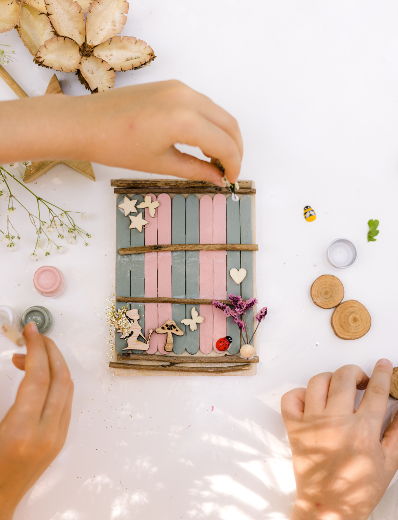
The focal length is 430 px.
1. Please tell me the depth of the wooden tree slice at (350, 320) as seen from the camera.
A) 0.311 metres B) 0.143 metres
A
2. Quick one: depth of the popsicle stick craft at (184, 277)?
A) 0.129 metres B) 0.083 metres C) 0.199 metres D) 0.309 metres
D
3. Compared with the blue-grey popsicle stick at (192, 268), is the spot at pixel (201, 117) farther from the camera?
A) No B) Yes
A
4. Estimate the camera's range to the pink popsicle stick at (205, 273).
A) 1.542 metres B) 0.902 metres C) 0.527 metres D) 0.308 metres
D
